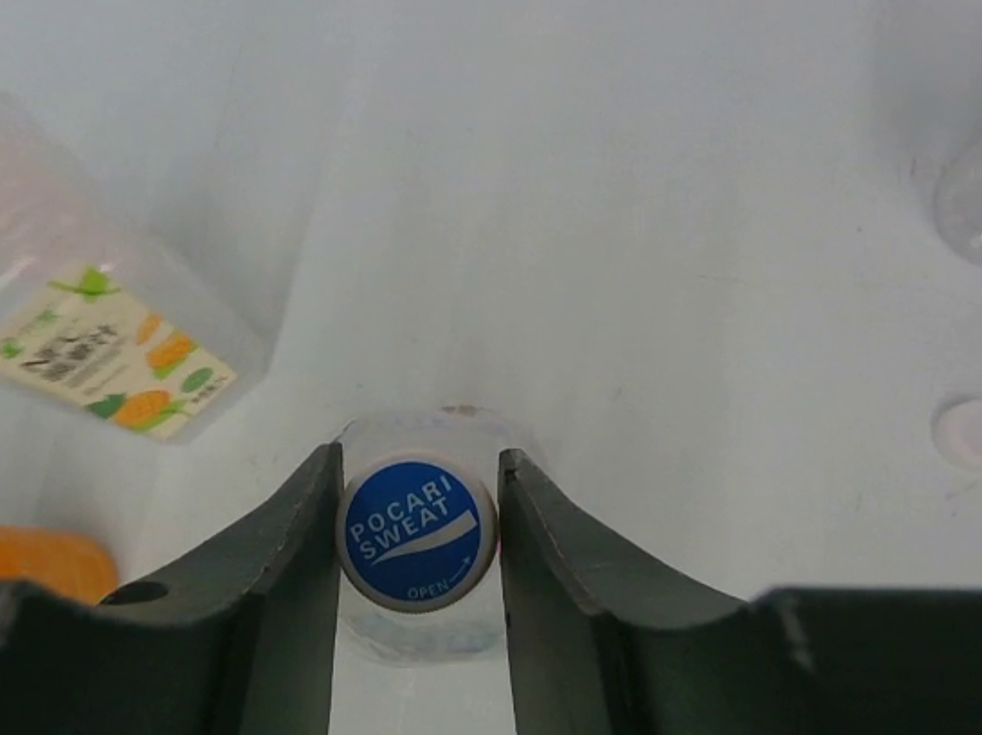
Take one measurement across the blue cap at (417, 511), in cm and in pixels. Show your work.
Physical span ≈ 2.8 cm
Edge pixels: (417, 454), (417, 611)
Span in pixels = 611 − 454 = 157 px
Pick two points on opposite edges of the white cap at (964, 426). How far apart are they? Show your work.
Physical span ≈ 3.0 cm
Edge pixels: (964, 402), (964, 467)
Span in pixels = 467 − 402 = 65 px
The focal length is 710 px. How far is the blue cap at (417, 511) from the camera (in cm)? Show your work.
Distance = focal length × physical span / span in pixels = 710 × 2.8 / 157 = 12.7 cm
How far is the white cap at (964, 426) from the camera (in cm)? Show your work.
Distance = focal length × physical span / span in pixels = 710 × 3.0 / 65 = 32.8 cm
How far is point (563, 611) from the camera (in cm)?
7.7
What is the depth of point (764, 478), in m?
0.332
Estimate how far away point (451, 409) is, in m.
0.362
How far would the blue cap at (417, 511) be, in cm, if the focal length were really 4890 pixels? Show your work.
Distance = focal length × physical span / span in pixels = 4890 × 2.8 / 157 = 87.2 cm
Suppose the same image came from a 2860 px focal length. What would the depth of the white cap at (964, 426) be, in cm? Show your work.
Distance = focal length × physical span / span in pixels = 2860 × 3.0 / 65 = 132.0 cm
